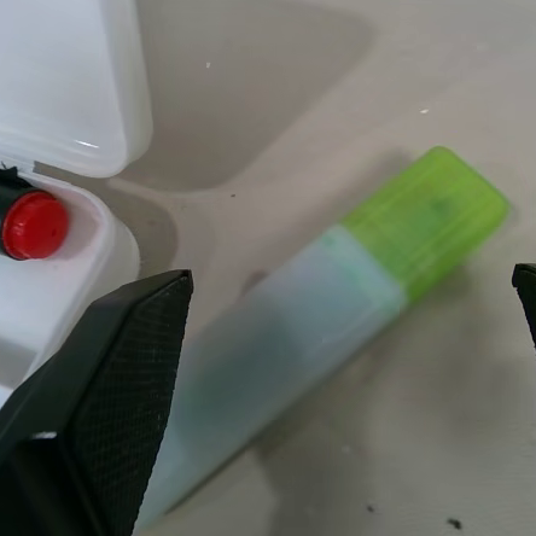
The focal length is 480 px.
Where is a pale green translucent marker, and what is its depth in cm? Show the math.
Location: (335, 307)
Opposite edges: (257, 284), (330, 371)
Apparent size = √((330 − 257)² + (371 − 284)²) = 114 px
True size ≈ 2.5 cm
Depth = focal length × true size / apparent size = 480 × 2.5 / 114 = 10.5 cm
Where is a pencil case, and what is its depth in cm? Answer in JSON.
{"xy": [33, 115], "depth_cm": 12.1}
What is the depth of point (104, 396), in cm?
6.2
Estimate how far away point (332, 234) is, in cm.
11.1
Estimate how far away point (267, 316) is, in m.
0.10
